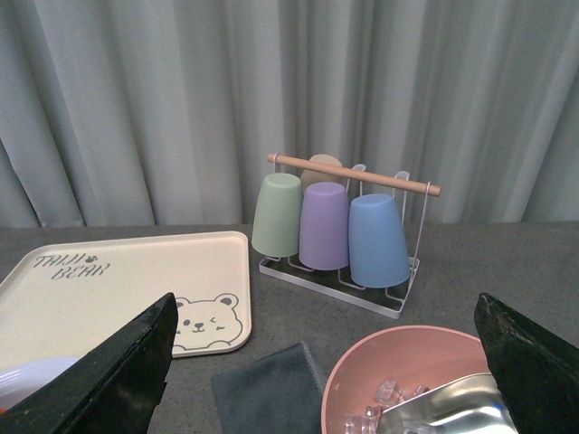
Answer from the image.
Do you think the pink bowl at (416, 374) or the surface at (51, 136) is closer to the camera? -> pink bowl at (416, 374)
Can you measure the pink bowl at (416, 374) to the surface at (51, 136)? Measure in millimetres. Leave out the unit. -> 672
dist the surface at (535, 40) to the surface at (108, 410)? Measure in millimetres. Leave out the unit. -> 733
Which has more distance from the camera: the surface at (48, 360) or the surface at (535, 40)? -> surface at (535, 40)
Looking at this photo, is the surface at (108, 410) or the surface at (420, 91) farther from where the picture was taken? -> surface at (420, 91)
